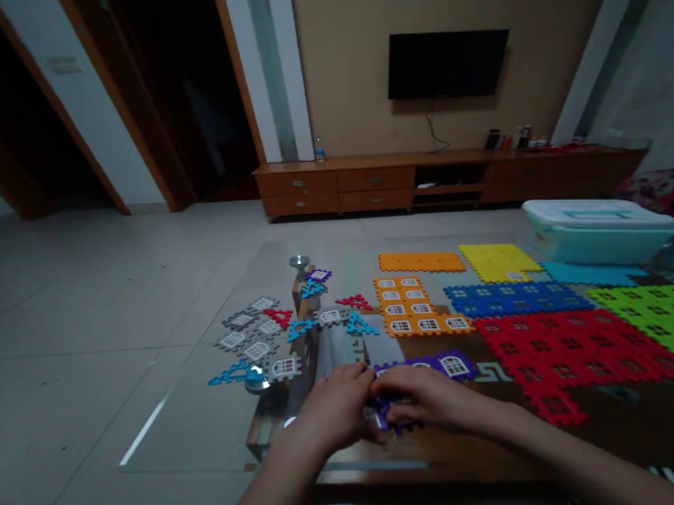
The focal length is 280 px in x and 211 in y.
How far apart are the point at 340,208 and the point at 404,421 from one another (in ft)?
5.905

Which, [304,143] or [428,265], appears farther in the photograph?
[304,143]

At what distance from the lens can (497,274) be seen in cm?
61.6

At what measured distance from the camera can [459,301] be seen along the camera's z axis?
1.778ft

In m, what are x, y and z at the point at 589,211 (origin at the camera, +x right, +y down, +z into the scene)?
(0.606, -0.131, 0.641)

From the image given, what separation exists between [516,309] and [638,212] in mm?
458

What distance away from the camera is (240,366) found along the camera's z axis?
44.6cm

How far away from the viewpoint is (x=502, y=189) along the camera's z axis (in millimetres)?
1894

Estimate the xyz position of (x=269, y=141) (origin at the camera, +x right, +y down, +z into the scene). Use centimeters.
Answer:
(-47.3, -104.4, 192.4)

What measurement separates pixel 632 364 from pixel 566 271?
285 millimetres

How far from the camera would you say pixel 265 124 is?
1.847 meters

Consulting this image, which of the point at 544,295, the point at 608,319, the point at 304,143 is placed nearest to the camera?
the point at 608,319

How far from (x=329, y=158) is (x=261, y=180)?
0.613 metres

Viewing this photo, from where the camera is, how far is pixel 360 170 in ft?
5.947

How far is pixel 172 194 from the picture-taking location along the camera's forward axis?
8.084ft

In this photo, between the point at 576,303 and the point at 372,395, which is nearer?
the point at 372,395

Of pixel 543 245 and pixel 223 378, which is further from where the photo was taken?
pixel 543 245

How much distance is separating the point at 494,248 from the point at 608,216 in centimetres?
25.2

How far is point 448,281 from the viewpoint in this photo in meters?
0.605

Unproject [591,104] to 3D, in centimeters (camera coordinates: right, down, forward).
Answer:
(181.8, -139.9, 184.2)

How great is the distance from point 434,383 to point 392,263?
40.7 cm

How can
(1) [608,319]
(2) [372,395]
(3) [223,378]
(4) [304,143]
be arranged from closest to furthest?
(2) [372,395]
(3) [223,378]
(1) [608,319]
(4) [304,143]

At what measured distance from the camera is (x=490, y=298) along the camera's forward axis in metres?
0.541
